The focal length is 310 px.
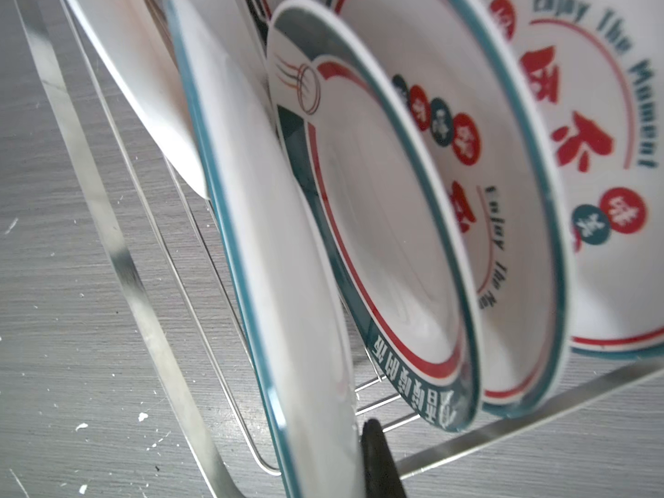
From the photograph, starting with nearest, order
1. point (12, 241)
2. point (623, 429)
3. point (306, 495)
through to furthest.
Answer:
point (306, 495) < point (623, 429) < point (12, 241)

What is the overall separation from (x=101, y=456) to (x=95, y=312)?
0.455ft

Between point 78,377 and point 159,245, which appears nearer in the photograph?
point 159,245

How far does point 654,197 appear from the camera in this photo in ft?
0.341

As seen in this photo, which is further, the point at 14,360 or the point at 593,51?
the point at 14,360

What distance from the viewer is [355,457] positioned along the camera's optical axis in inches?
2.88

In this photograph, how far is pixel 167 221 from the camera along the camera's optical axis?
1.014 feet

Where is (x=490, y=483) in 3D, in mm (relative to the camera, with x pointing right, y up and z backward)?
(126, -174, -230)

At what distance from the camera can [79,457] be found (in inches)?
13.07

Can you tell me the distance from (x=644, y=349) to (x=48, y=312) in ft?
1.571

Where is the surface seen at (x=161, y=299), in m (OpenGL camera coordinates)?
(-0.163, -0.046, -0.309)

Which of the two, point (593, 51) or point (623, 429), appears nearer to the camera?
point (593, 51)

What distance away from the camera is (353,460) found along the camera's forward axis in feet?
0.236

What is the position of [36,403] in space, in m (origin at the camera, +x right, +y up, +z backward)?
(-0.314, -0.155, -0.347)

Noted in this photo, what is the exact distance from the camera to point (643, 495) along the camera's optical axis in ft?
0.671

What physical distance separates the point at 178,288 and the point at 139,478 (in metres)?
0.185

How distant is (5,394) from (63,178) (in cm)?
23.4

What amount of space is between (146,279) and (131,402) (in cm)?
11.7

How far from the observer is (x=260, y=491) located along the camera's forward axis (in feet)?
0.917

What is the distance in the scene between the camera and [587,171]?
121 mm

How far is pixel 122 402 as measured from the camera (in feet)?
1.048

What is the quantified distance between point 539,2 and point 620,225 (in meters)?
0.087

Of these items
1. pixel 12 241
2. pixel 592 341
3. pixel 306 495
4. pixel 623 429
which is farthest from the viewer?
pixel 12 241
